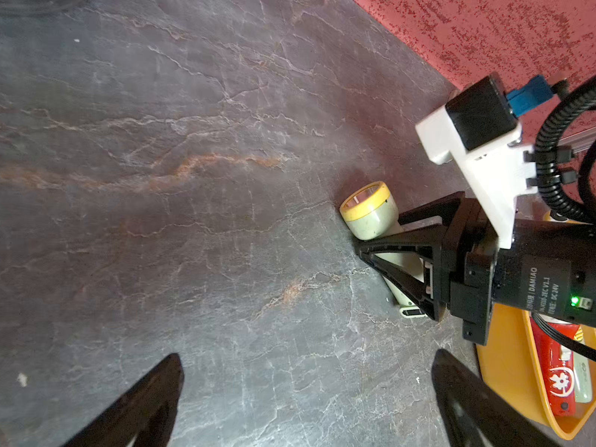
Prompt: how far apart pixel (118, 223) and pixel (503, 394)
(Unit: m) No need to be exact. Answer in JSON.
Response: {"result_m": 0.40}

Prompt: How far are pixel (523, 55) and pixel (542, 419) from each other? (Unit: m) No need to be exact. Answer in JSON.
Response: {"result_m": 0.50}

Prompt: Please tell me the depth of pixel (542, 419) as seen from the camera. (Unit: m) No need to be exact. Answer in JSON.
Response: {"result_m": 0.24}

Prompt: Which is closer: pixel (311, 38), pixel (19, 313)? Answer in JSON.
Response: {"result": "pixel (19, 313)"}

